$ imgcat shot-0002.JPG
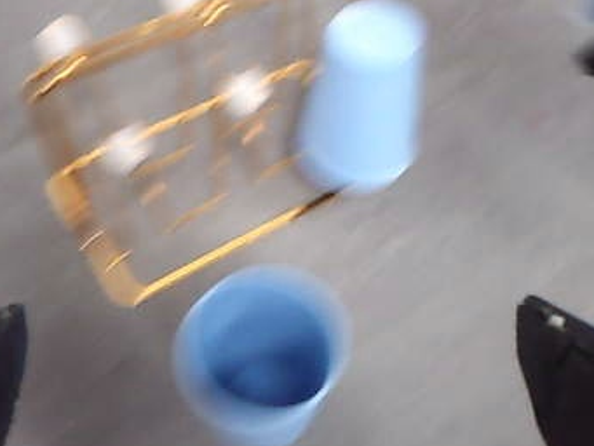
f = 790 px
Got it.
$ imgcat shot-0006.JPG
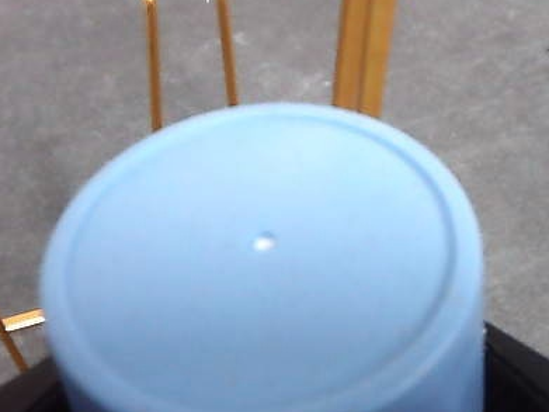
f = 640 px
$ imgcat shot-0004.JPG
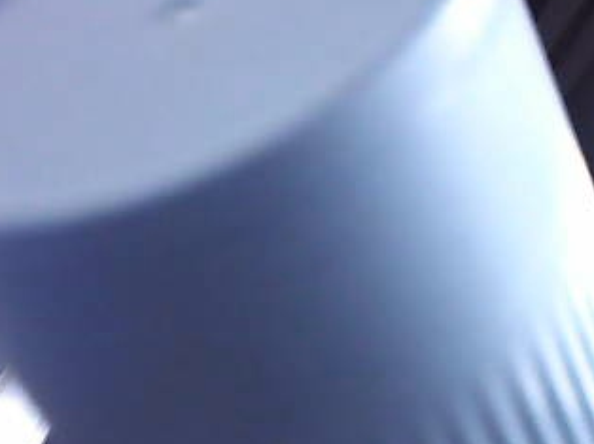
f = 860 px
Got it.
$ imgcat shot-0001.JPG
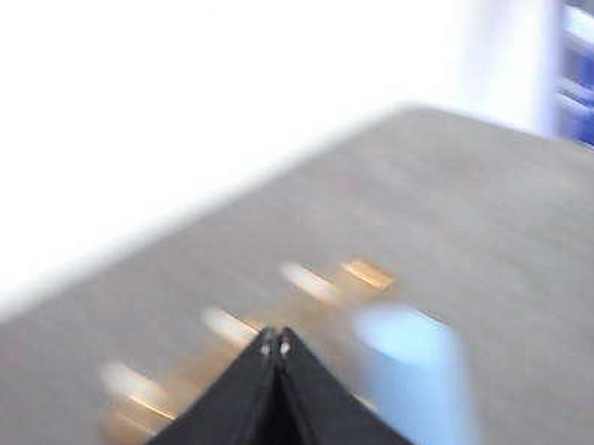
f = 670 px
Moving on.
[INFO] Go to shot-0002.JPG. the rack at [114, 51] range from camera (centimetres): 47.3
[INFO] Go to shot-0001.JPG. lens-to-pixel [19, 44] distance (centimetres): 69.4
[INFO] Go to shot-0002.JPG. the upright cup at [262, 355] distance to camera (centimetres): 50.1
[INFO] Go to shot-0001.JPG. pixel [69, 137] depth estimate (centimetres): 77.4
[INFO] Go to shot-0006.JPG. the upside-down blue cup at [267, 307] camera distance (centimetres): 7.8
